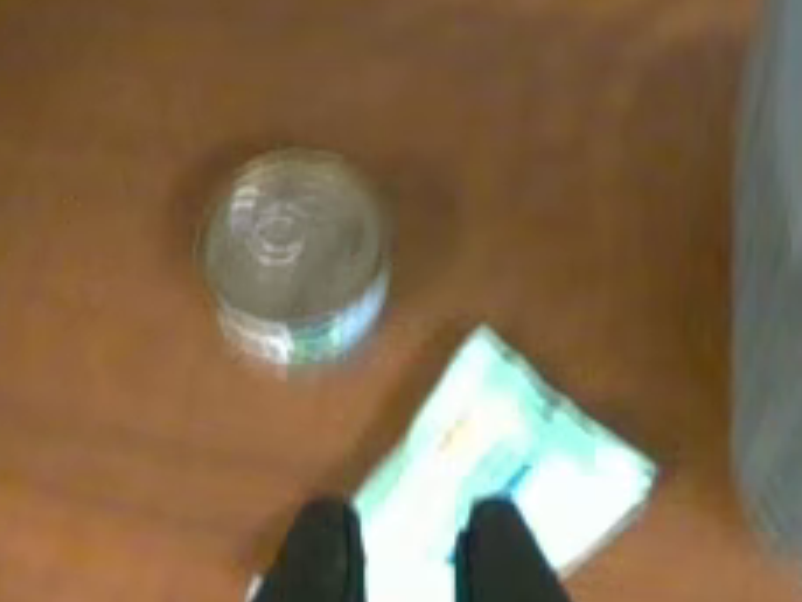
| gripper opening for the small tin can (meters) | 0.072 |
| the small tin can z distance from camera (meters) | 0.448 |
